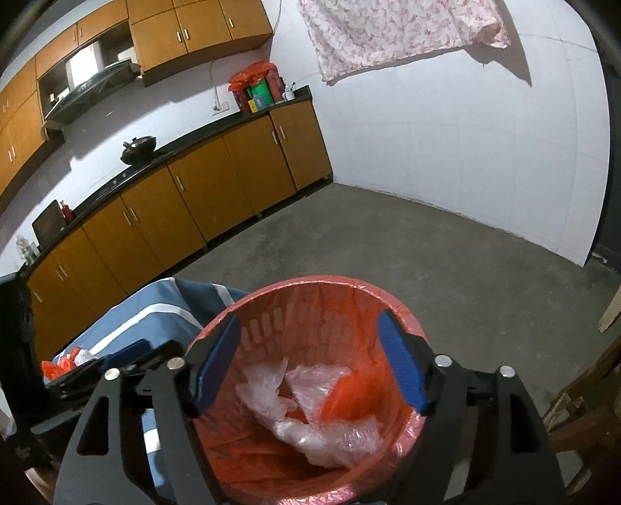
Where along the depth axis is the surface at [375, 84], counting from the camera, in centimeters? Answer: 106.8 cm.
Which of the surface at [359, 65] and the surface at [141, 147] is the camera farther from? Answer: The surface at [141, 147].
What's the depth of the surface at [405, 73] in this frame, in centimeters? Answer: 87.3 cm.
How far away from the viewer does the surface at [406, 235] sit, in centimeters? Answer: 113.4 cm.
